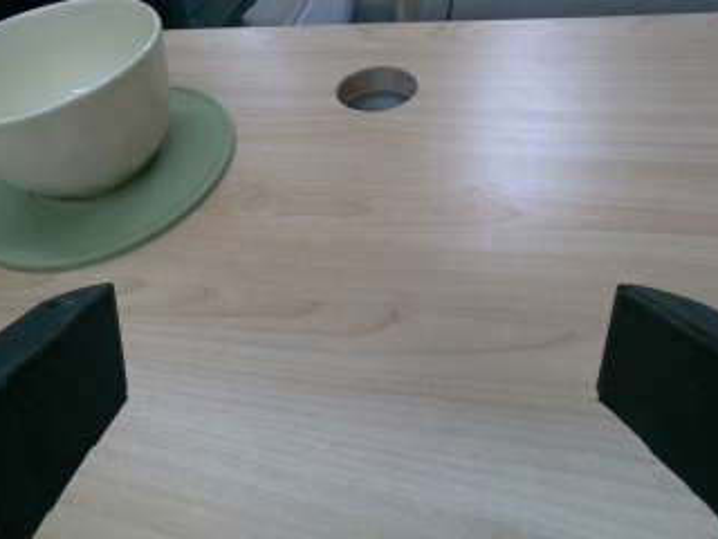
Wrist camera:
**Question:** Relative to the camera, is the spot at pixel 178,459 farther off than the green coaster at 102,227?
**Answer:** Nope.

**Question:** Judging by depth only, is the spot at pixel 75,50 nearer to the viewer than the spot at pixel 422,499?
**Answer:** Nope.

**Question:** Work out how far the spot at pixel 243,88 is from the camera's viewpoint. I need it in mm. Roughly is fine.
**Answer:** 315 millimetres.

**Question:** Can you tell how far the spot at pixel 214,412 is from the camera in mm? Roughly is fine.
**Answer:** 176 millimetres.

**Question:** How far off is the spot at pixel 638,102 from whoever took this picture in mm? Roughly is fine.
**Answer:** 266 millimetres.

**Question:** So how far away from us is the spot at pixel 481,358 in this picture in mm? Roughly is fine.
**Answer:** 182 millimetres.

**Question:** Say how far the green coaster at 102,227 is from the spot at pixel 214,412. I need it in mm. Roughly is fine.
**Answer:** 123 millimetres.

